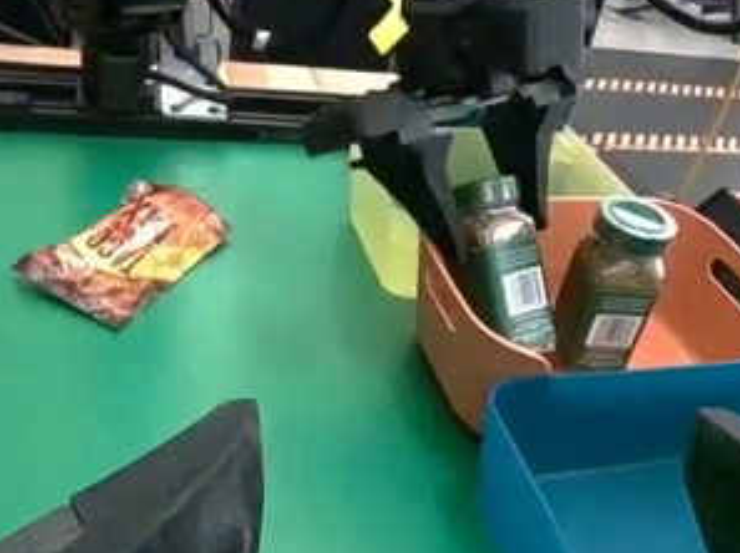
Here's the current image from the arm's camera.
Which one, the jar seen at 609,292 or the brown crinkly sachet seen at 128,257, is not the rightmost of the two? the brown crinkly sachet
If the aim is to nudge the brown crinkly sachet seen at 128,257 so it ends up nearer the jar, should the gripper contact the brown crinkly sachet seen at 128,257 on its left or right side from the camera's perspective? left
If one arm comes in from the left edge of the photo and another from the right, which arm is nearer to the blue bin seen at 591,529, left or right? right
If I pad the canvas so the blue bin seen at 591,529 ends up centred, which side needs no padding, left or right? left
